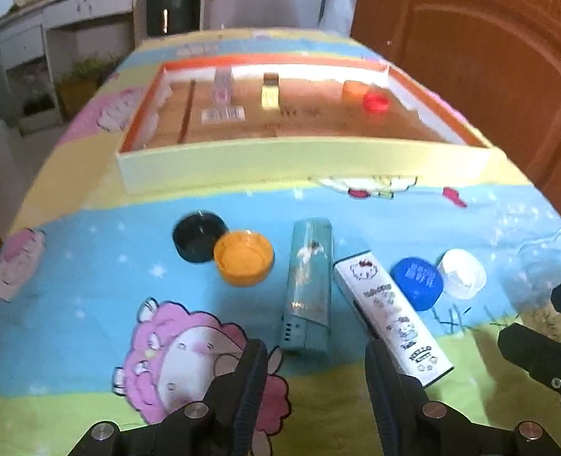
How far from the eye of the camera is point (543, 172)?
454 mm

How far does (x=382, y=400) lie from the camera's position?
0.268 feet

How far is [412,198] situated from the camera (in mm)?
228

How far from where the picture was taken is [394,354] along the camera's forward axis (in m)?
0.131

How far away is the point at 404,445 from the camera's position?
61mm

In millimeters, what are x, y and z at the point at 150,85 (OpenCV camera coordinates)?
(-133, -145, 286)

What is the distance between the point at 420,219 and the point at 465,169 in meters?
0.089

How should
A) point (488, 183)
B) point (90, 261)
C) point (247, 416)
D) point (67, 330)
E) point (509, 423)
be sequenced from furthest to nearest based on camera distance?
point (488, 183), point (90, 261), point (67, 330), point (509, 423), point (247, 416)

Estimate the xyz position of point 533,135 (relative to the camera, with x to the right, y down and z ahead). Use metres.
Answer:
(0.462, -0.191, 0.451)

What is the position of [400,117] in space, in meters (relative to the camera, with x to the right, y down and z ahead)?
(0.128, -0.126, 0.327)

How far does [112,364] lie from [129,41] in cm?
186.4

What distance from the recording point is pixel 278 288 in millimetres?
166

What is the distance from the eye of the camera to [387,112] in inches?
13.14

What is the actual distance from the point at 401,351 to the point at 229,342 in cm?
8.0

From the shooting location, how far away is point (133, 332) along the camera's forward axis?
0.466 ft

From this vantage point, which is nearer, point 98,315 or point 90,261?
point 98,315

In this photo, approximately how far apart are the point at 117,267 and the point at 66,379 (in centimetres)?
7.1

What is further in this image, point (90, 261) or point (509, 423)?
point (90, 261)

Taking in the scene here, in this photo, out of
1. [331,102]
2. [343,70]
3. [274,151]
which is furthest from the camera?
[343,70]

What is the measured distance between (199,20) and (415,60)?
1190mm

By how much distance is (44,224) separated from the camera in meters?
0.191

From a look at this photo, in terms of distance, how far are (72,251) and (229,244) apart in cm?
10.6
